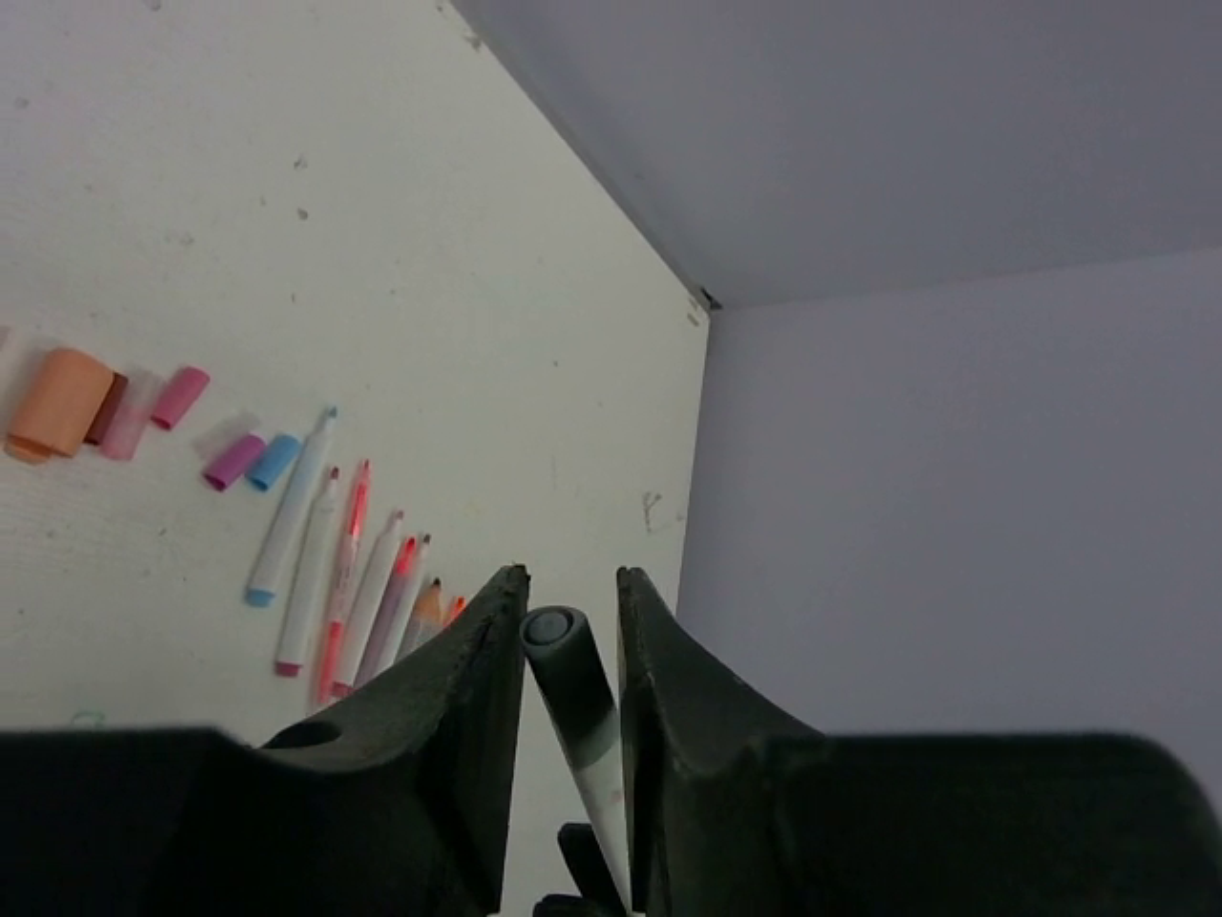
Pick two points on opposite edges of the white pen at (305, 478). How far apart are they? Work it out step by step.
Real span ≈ 11.3 cm
Edge pixels: (255, 606), (334, 408)
Apparent span = √((334 − 255)² + (606 − 408)²) = 213 px
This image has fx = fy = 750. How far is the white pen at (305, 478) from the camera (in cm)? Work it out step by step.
Depth = focal length × real span ÷ apparent span = 750 × 11.3 ÷ 213 = 39.8 cm
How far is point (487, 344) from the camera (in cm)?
53.6
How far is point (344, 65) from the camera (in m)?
0.426
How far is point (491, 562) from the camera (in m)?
0.535
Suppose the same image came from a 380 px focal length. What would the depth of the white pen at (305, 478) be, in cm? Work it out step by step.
Depth = focal length × real span ÷ apparent span = 380 × 11.3 ÷ 213 = 20.2 cm
